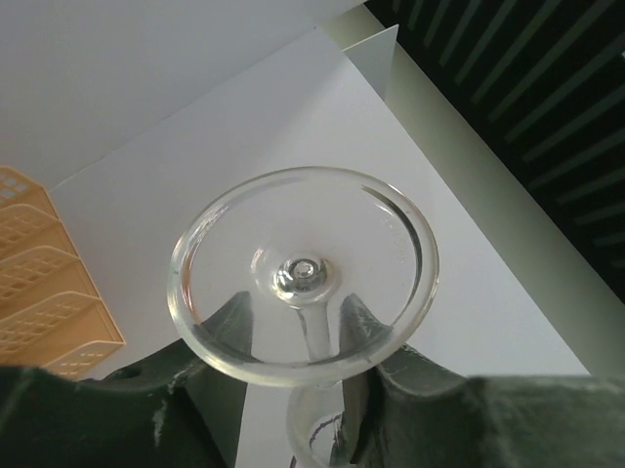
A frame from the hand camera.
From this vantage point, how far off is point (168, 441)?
6 centimeters
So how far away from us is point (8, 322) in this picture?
47 centimeters
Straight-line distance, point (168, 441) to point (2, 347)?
62 centimeters
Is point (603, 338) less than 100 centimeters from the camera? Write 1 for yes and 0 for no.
0
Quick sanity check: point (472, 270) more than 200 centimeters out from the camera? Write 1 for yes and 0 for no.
0
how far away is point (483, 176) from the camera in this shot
219 centimeters
